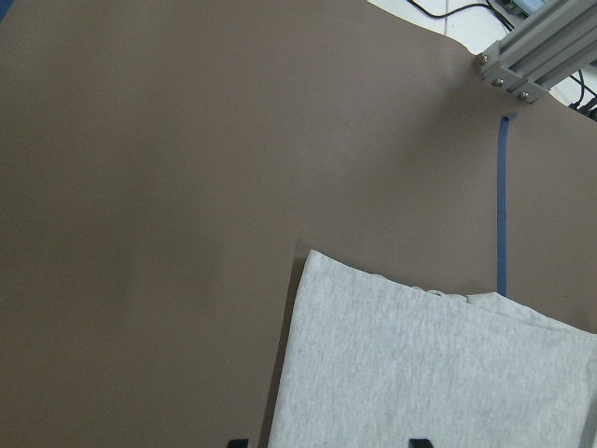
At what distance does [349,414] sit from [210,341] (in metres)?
0.10

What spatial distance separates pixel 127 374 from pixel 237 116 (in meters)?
0.18

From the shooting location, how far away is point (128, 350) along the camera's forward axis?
23.6 centimetres

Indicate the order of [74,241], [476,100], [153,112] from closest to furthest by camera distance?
[74,241] → [153,112] → [476,100]

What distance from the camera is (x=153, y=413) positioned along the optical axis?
23.2 cm

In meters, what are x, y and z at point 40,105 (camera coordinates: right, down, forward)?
(-0.153, -0.072, 0.257)

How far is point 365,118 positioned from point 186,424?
25.3 cm

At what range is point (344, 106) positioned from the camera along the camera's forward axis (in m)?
0.34

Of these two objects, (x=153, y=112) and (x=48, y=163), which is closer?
(x=48, y=163)

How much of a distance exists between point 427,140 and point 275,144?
0.14 m

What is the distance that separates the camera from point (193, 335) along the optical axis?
0.825 ft

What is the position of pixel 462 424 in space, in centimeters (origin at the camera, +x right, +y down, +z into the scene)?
(11.3, 13.7, 29.9)

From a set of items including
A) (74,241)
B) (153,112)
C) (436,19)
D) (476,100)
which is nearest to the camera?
(74,241)

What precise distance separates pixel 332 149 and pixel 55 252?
0.20 metres

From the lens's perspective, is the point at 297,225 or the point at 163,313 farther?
the point at 297,225

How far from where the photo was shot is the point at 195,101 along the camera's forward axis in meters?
0.30

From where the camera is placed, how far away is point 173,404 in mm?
237

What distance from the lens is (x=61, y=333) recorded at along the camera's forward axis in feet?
0.74

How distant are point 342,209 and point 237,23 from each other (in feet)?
0.53

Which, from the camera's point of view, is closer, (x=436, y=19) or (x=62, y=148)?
(x=62, y=148)

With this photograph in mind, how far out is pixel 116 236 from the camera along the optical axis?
0.25 metres

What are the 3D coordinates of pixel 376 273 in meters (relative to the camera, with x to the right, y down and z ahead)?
(0.056, 0.034, 0.311)

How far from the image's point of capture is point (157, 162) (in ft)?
0.90
